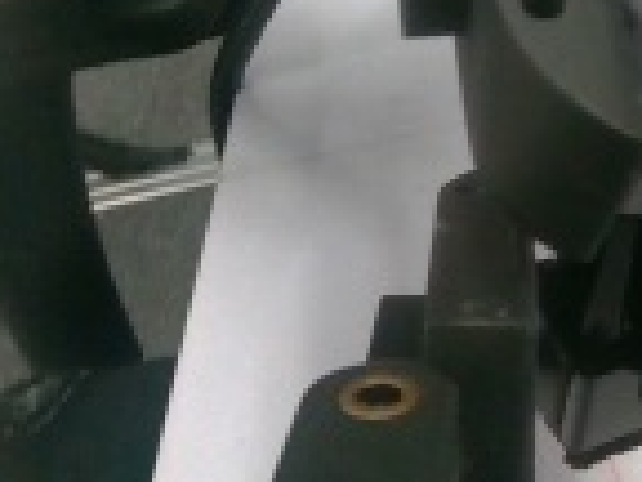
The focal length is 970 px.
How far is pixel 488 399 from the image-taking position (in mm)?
77

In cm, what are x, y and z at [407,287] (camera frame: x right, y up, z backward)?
(2.4, -1.2, -25.9)

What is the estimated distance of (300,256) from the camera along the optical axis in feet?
0.926

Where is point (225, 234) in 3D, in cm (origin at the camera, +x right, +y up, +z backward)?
(-2.7, 0.2, -30.2)

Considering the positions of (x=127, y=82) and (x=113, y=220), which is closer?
(x=113, y=220)

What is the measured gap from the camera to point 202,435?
0.251 m

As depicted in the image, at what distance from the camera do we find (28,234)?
1.539ft

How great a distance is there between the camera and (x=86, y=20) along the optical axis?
0.384 m

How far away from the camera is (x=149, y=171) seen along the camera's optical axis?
174.4 cm

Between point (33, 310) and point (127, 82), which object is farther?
point (127, 82)

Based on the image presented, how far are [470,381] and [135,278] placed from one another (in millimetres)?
1511

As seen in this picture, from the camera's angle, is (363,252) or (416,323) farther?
(363,252)

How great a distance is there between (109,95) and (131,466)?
1.668 metres

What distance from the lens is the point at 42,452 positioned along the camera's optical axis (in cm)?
38.1

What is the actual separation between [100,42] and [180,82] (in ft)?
5.051

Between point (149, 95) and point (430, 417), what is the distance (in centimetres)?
188.5

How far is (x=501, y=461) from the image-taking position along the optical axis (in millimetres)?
78

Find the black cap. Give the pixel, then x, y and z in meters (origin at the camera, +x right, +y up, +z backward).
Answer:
(595,412), at (0.033, -0.021, -0.116)
